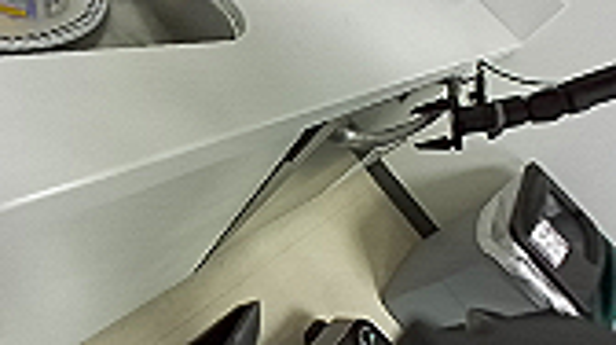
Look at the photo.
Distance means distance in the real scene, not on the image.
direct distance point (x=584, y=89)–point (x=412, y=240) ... 1208 mm.
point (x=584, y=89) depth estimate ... 628 mm.
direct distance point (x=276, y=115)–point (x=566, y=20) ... 1274 mm.
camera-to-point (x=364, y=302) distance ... 1353 mm.
